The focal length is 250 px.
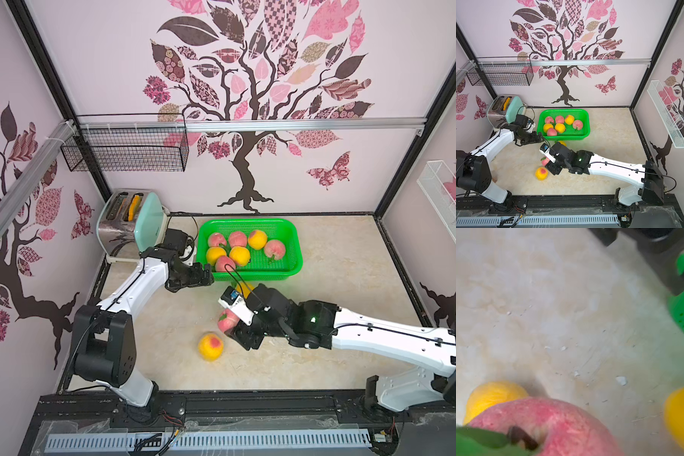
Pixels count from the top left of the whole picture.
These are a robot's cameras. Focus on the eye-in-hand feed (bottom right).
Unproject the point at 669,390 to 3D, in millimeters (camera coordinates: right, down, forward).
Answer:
(120, 57, 323)

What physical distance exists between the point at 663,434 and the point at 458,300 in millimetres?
314

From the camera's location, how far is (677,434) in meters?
0.261

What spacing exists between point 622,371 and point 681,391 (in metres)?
0.074

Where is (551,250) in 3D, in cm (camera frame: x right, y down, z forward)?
(-3.1, -12.7, 39.6)

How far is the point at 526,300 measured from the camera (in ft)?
1.171

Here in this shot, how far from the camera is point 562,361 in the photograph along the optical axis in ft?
1.065

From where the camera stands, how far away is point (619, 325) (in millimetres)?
354

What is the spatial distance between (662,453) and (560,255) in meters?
0.286

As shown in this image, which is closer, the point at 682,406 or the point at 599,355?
the point at 682,406

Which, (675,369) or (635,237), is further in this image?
(675,369)

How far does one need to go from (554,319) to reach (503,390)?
0.143 m

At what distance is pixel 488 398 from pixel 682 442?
0.195 metres

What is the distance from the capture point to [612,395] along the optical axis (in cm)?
31.2

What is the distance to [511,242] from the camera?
397mm

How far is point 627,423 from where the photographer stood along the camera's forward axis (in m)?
0.300

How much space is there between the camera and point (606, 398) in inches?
12.20

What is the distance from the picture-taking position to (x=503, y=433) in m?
0.081

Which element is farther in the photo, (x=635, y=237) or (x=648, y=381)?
(x=648, y=381)

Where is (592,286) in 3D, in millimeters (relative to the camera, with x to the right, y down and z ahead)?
(30, -72, 376)

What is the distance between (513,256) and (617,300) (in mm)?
166

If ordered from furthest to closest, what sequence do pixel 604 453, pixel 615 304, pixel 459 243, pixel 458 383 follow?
pixel 459 243
pixel 615 304
pixel 458 383
pixel 604 453

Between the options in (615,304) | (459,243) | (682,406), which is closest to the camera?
(682,406)
